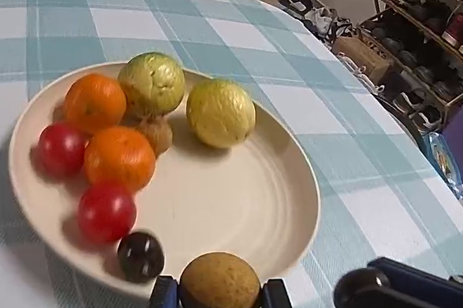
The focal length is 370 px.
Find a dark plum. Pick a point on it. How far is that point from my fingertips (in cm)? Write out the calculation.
Where the fingertips would meet: at (219, 287), depth ≈ 13.1 cm
Dark plum: at (140, 256), depth ≈ 18.8 cm
Ahead = object depth − fingertip depth = 18.8 − 13.1 = 5.7 cm
Right of the fingertips ≈ -4.0 cm
Down from the fingertips ≈ -0.1 cm
Distance = √(ahead² + right² + down²) = √(5.7² + (-4.0)² + (-0.1)²) = 7.0 cm
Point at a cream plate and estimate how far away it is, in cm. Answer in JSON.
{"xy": [247, 200], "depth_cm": 27.4}
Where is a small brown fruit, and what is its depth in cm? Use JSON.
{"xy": [157, 132], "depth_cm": 25.5}
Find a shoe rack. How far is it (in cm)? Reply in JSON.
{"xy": [449, 5], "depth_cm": 143.1}
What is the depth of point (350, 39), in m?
1.623
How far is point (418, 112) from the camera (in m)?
1.594
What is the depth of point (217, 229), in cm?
24.7
